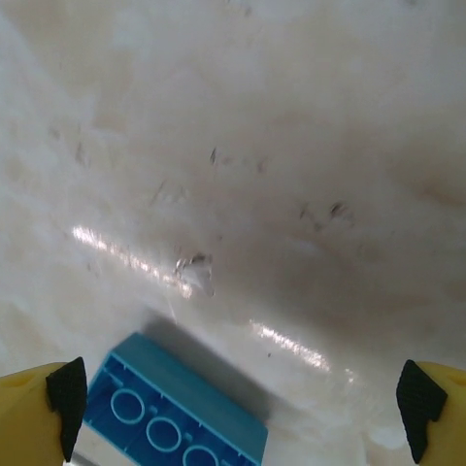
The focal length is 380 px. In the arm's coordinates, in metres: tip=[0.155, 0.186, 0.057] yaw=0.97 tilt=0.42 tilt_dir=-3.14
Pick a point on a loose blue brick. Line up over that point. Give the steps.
Loose blue brick: pixel (175, 418)
Where the gripper would land: (272, 318)
Offset right in the picture ~ -0.031 m
Offset up in the picture ~ -0.034 m
Picture right, in the arm's axes = (cos(yaw), sin(yaw)) = (cos(0.97), sin(0.97)) = (0.565, 0.825)
Picture up, in the arm's axes = (-sin(yaw), cos(yaw)) = (-0.825, 0.565)
Move = offset right * picture right + offset up * picture up = -0.031 * (0.565, 0.825) + (-0.034) * (-0.825, 0.565) = (0.011, -0.045) m
Goal = tip + move = (0.155, 0.186) + (0.011, -0.045) = (0.166, 0.141) m
Length of the move = sqrt(0.011**2 + (-0.045)**2) = 0.046 m
Lined up already (within 0.02 m)? 0.046 >= 0.02, so no
